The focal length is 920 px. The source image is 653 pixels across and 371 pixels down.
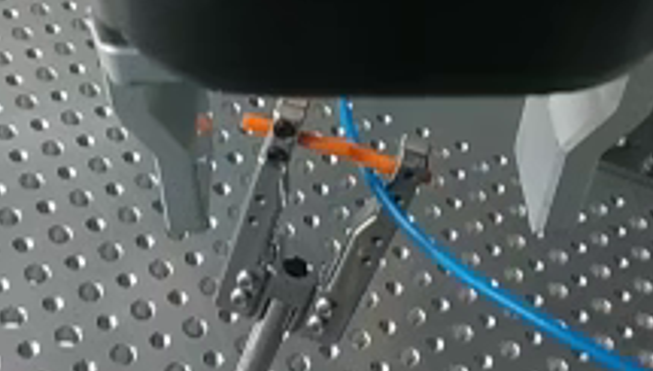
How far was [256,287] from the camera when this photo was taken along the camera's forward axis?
0.210 metres

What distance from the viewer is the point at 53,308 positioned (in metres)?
0.330

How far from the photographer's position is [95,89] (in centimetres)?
40.4

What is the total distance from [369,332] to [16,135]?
16.3 centimetres

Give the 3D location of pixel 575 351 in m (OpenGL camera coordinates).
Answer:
(0.101, -0.067, -0.381)

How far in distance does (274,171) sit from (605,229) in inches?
11.31

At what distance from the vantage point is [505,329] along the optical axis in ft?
1.236

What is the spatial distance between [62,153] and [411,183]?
0.739 ft

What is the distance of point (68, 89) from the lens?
39.8 centimetres

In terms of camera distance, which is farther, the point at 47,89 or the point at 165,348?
the point at 47,89

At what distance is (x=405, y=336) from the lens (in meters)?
0.359

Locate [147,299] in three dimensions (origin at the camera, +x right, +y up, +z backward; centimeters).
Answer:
(-6.6, -4.2, -33.8)

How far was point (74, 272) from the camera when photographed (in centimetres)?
33.7

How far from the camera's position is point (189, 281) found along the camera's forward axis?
0.348 meters

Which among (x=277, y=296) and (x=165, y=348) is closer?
(x=277, y=296)

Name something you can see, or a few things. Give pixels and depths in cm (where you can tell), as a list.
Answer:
- fork clip [293, 278]: 20.8 cm
- blue cable [496, 299]

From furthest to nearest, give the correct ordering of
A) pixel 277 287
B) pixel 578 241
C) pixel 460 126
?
pixel 460 126 → pixel 578 241 → pixel 277 287

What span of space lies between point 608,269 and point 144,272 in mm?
207
